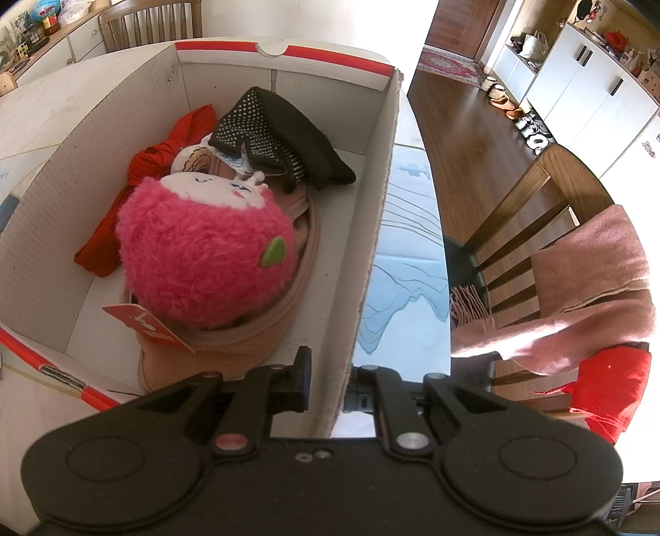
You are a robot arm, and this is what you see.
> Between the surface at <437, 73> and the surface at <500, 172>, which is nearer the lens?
That's the surface at <500, 172>.
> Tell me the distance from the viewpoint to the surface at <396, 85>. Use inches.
Roughly 7.9 inches.
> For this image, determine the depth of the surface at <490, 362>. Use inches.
Roughly 24.2 inches from the viewpoint.
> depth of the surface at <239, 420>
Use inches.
The camera is 2.6 inches from the surface at <239, 420>.
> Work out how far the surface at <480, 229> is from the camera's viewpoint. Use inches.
The surface at <480, 229> sits about 26.3 inches away.
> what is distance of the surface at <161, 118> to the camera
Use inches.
Close to 9.4 inches.
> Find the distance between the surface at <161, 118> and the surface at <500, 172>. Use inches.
Roughly 68.2 inches in a straight line.
